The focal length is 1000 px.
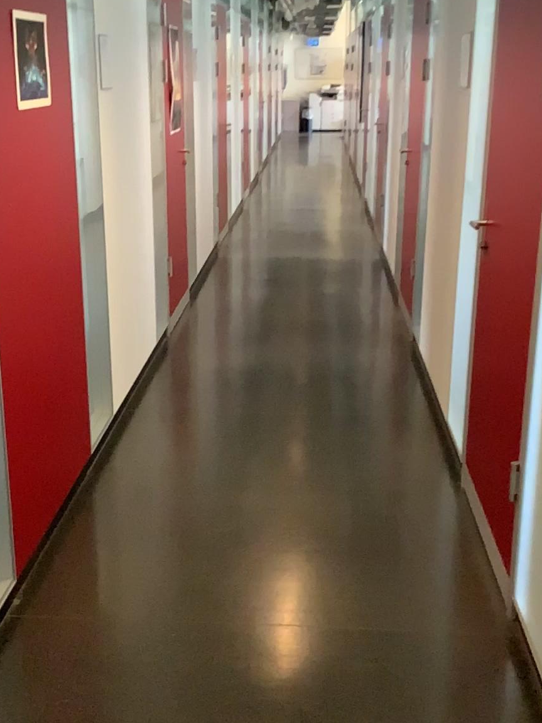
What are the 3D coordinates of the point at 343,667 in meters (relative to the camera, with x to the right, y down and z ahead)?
(0.20, 0.84, 2.73)

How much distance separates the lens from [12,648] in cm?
279

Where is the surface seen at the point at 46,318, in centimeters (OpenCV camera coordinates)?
(-76, -14, 335)

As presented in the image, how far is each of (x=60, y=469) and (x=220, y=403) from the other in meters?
1.34

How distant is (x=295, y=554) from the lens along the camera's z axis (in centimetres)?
336

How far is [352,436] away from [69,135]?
1798 mm

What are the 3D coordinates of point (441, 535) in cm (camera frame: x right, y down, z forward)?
(60, 61, 351)

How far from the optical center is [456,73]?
4.36 meters

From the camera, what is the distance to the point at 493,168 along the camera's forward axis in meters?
3.55

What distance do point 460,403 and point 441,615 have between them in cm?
125

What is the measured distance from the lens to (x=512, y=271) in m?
3.31

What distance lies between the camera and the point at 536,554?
8.79ft

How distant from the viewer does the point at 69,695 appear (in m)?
2.58

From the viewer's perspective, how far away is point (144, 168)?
493 centimetres

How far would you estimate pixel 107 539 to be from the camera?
344 cm
